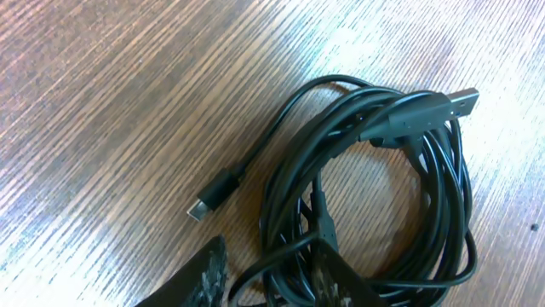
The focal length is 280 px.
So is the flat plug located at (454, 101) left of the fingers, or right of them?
Right, that's it.
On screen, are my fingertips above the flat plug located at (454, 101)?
No.
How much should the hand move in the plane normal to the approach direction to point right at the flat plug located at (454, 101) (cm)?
In the tool frame, pointing the fingers straight at the flat plug located at (454, 101) calls for a shift of 7.7 centimeters to the right and 4.1 centimeters up.
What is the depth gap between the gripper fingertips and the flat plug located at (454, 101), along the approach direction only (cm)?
About 4.2 centimeters along the axis.
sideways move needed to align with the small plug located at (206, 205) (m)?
Roughly 0.026 meters to the left for the small plug located at (206, 205).
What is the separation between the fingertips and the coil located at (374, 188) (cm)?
I estimate 7.0 centimeters.
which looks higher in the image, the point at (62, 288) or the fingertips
In the image, the fingertips appear higher than the point at (62, 288).
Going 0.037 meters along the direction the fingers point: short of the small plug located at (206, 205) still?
no
